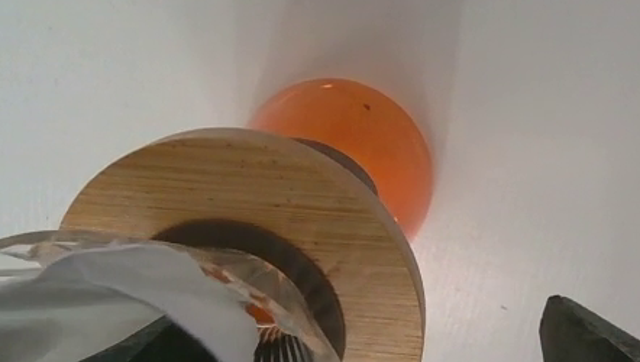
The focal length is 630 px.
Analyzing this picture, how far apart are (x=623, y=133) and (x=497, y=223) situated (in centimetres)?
6.7

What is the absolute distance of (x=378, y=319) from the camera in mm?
149

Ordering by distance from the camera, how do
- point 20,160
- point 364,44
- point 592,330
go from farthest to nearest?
point 20,160 > point 364,44 > point 592,330

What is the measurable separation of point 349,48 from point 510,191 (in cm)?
9.6

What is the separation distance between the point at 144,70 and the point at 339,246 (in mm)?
186

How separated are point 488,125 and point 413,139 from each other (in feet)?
0.11

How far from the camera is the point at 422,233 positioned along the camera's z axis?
0.962 ft

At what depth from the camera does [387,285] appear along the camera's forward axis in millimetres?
146

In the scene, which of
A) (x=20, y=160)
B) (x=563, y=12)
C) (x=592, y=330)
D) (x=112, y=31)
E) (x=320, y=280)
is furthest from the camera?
(x=20, y=160)

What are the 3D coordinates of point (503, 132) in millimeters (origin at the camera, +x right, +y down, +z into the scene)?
(81, -21, 270)

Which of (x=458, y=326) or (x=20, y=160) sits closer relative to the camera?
(x=458, y=326)

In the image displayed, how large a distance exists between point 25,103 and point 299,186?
223mm

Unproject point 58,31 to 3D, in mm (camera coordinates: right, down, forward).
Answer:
(-117, -67, 302)

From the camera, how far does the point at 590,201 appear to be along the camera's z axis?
0.27m

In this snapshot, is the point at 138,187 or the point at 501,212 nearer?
the point at 138,187

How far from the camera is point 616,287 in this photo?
280 mm

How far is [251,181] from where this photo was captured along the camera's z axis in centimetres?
14.6

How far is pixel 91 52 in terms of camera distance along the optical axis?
0.30m

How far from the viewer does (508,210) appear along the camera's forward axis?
0.919 ft

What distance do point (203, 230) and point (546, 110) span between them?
0.566ft

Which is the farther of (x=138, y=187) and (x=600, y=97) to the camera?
(x=600, y=97)

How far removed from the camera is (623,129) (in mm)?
258

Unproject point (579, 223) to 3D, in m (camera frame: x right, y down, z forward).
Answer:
(0.119, 0.019, 0.275)
